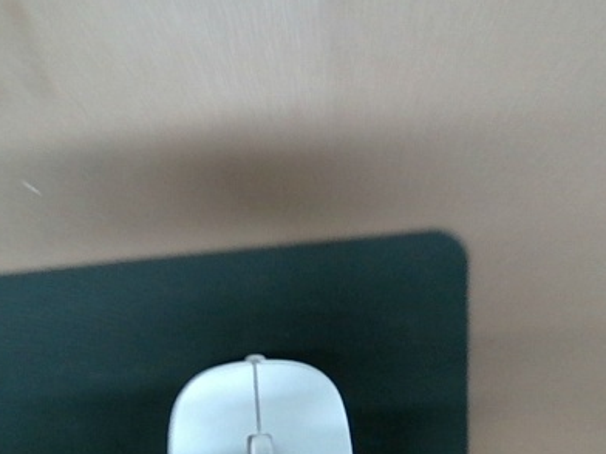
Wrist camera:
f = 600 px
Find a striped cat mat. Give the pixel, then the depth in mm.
I can't spot any striped cat mat.
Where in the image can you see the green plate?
I can't answer that: there isn't a green plate in the photo.
